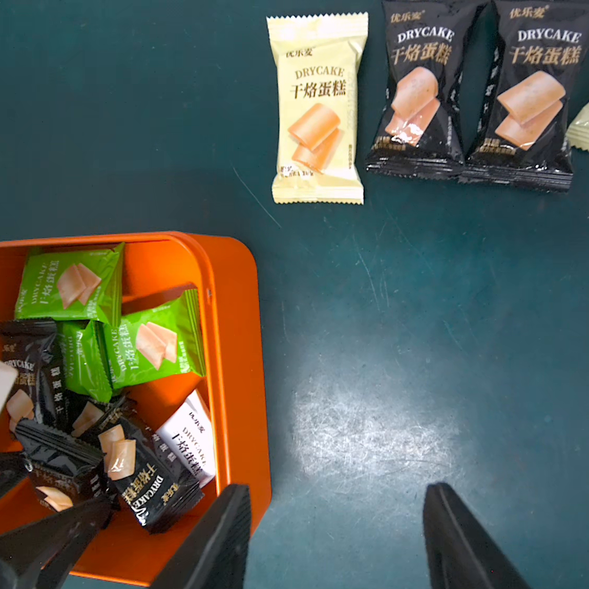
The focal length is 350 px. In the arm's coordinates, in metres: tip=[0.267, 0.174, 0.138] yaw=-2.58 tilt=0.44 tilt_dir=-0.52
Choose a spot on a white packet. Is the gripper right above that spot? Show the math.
White packet: at (186, 431)
Spot straight below the gripper: (366, 381)
Gap right in the picture ~ -0.118 m
Gap up in the picture ~ -0.035 m
Picture right, in the arm's axes = (cos(yaw), sin(yaw)) = (cos(-2.58), sin(-2.58)) = (-0.846, -0.533)
Picture up, in the arm's axes = (-sin(yaw), cos(yaw)) = (0.533, -0.846)
Move = gap right * picture right + gap up * picture up = -0.118 * (-0.846, -0.533) + (-0.035) * (0.533, -0.846) = (0.081, 0.093) m
Target = tip + move = (0.267, 0.174) + (0.081, 0.093) = (0.348, 0.267) m
Length of the move = sqrt(0.081**2 + 0.093**2) = 0.123 m
Lined up (within 0.02 m)? 0.123 >= 0.02, so no
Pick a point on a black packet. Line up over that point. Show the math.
Black packet: at (518, 154)
Spot straight below the gripper: (366, 381)
Gap right in the picture ~ 0.076 m
Gap up in the picture ~ 0.119 m
Picture right, in the arm's axes = (cos(yaw), sin(yaw)) = (cos(-2.58), sin(-2.58)) = (-0.846, -0.533)
Picture up, in the arm's axes = (-sin(yaw), cos(yaw)) = (0.533, -0.846)
Move = gap right * picture right + gap up * picture up = 0.076 * (-0.846, -0.533) + 0.119 * (0.533, -0.846) = (-0.001, -0.141) m
Target = tip + move = (0.267, 0.174) + (-0.001, -0.141) = (0.266, 0.033) m
Length of the move = sqrt((-0.001)**2 + (-0.141)**2) = 0.141 m
Already lined up (within 0.02 m)? 0.141 >= 0.02, so no
